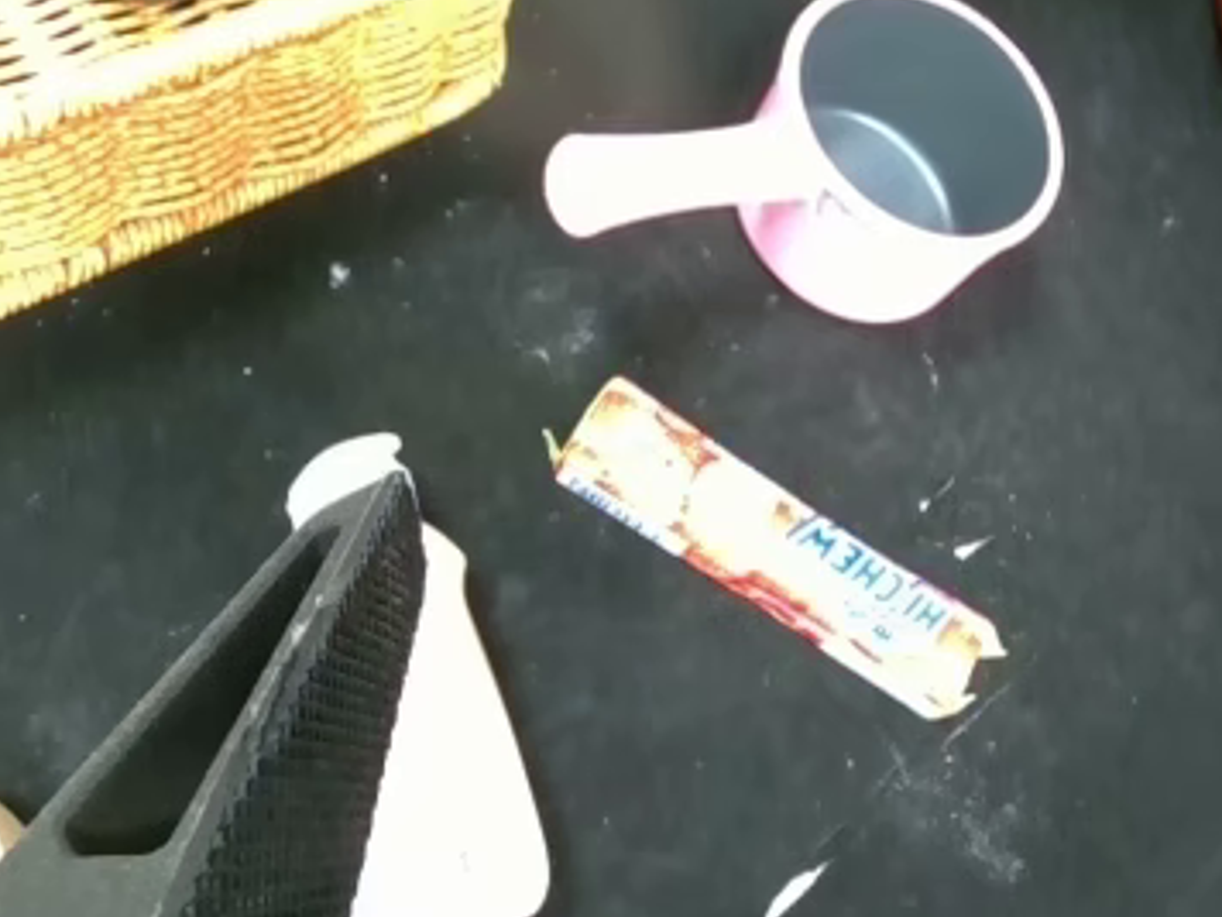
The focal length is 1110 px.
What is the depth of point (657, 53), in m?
0.35
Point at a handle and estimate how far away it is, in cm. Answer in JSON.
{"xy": [619, 180], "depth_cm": 25.8}
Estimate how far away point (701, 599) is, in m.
0.30
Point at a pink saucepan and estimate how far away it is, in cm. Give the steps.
Position in the image: (949, 159)
Edge pixels: (768, 96), (893, 322)
Size in pixels = sqrt((893 - 768)^2 + (322 - 96)^2) = 258 px
True size ≈ 7.7 cm
Distance = focal length * true size / size in pixels = 1110 * 7.7 / 258 = 33.1 cm
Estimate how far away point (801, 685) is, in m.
0.30
